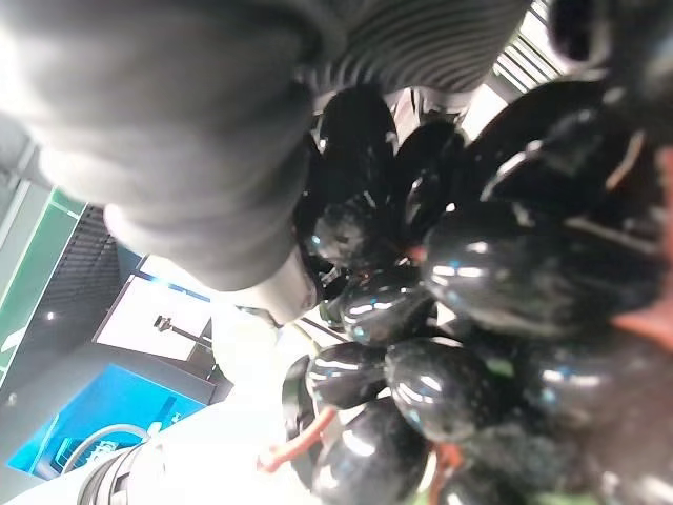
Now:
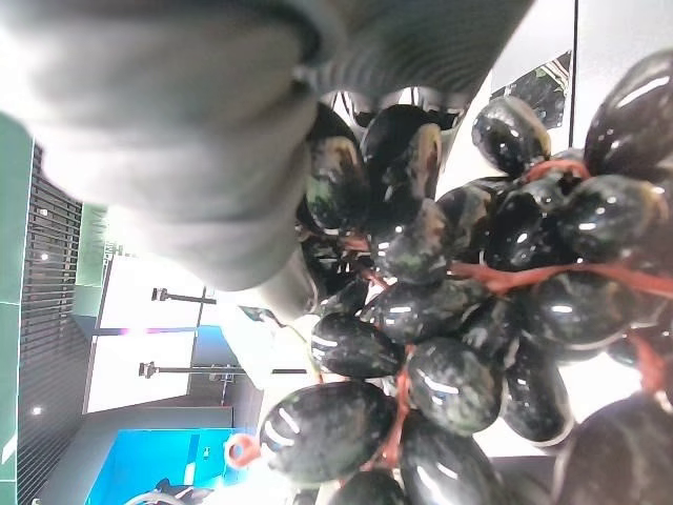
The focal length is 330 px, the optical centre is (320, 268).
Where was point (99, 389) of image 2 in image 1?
[115, 323]
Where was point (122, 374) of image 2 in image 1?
[139, 318]
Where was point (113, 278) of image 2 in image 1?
hidden
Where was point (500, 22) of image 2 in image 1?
on the gripper
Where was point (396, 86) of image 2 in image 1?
on the gripper
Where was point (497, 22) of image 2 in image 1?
on the gripper
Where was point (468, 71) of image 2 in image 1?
on the gripper
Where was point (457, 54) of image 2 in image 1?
on the gripper
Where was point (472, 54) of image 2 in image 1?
on the gripper
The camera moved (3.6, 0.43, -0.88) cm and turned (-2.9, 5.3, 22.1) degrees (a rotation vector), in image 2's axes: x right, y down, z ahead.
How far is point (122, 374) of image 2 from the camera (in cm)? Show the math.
Match in image 1: (139, 318)
Lens distortion: small
Without the rotation = (139, 318) rotated by (2.9, -5.3, -22.1) degrees = (131, 376)
Parallax in x = 131 - 122 = 9 px, too small to triangulate
Depth by eye: about 112.8 cm
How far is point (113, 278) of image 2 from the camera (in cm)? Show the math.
Match in image 1: hidden, so can't triangulate
Depth by eye: about 110.3 cm
